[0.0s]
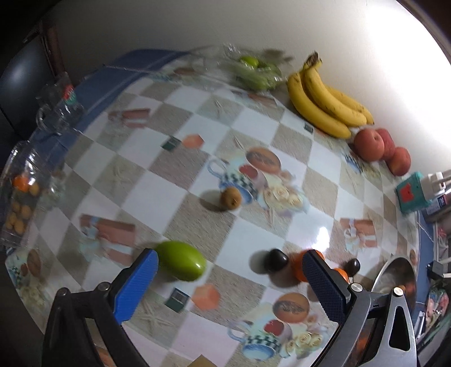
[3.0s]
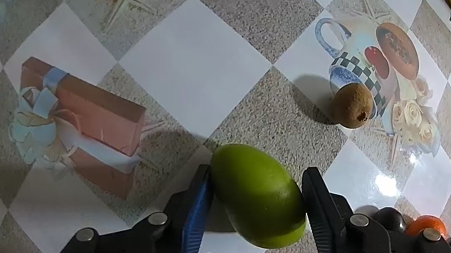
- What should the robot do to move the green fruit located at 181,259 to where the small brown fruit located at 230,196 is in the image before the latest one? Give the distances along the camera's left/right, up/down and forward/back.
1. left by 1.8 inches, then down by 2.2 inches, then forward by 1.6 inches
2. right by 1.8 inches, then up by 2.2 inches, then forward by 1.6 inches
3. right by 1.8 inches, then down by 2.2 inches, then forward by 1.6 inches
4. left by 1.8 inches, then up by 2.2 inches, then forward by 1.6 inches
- 2
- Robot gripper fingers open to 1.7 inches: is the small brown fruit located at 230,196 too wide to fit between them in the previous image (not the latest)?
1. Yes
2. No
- 2
